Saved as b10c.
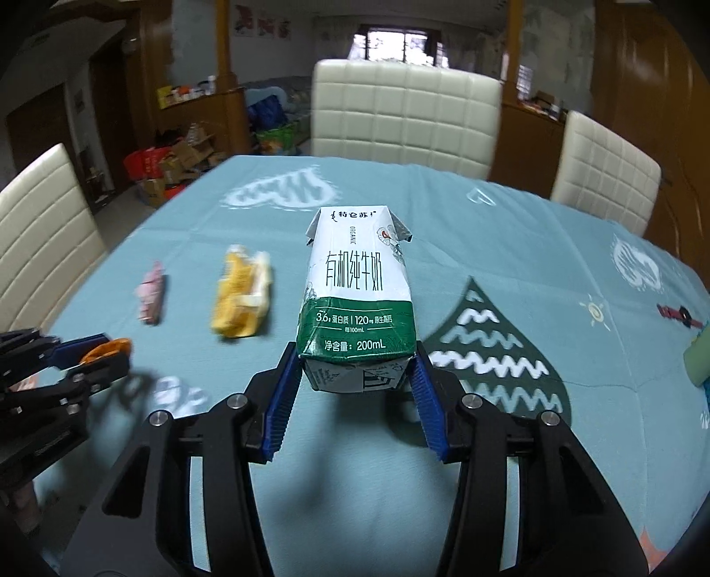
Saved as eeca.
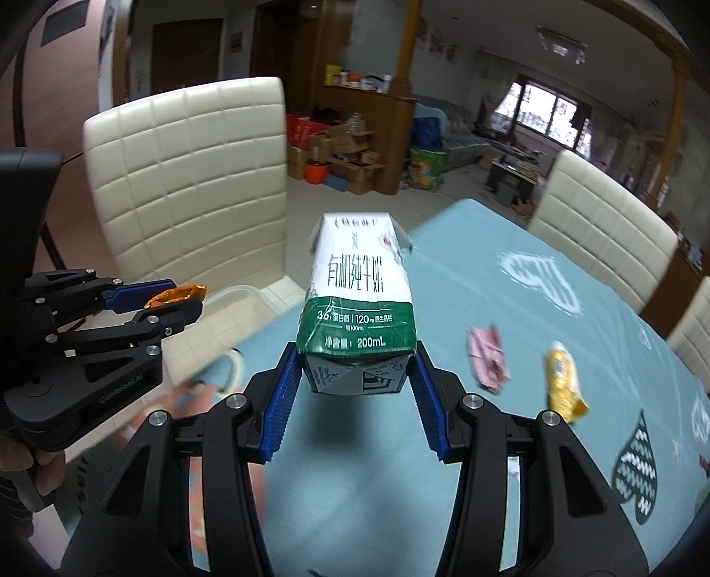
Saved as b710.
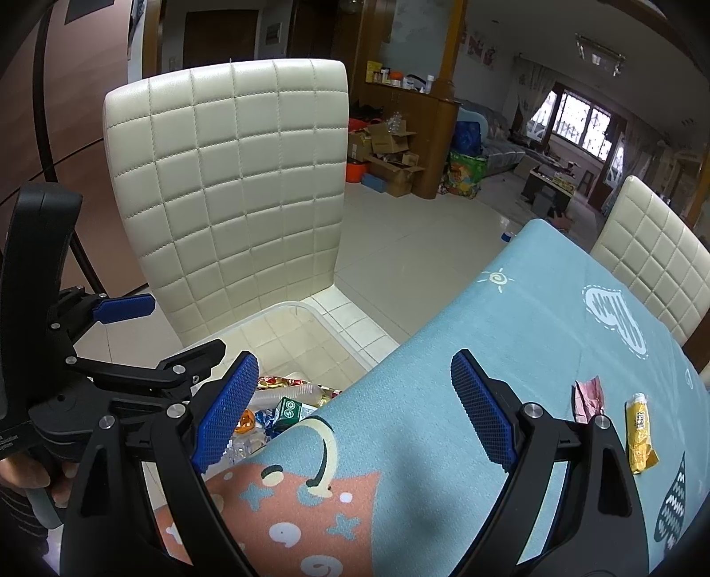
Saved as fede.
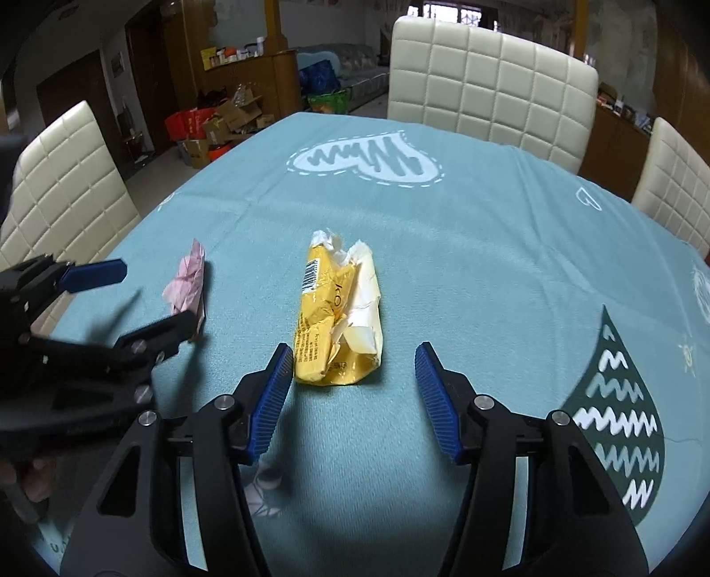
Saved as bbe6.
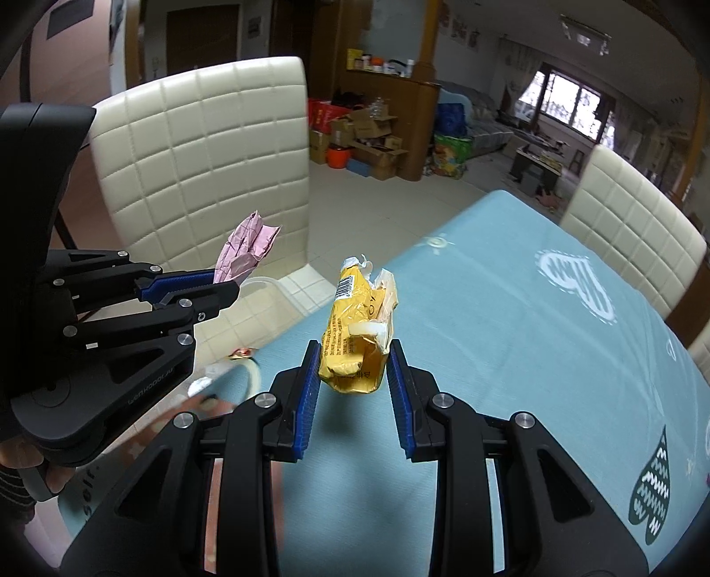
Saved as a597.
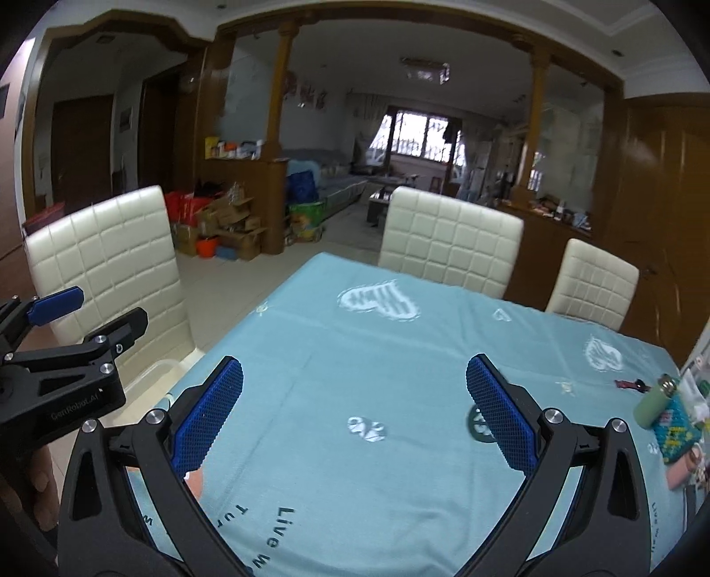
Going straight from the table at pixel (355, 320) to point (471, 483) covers 13 inches.
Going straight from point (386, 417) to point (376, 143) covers 217 inches.
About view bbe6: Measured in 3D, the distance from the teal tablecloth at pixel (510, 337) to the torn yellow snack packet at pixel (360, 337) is 7 inches.
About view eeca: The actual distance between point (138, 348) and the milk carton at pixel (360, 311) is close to 4 inches.
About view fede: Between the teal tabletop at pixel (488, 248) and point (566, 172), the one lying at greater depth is point (566, 172).
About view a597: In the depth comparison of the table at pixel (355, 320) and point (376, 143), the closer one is the table at pixel (355, 320).
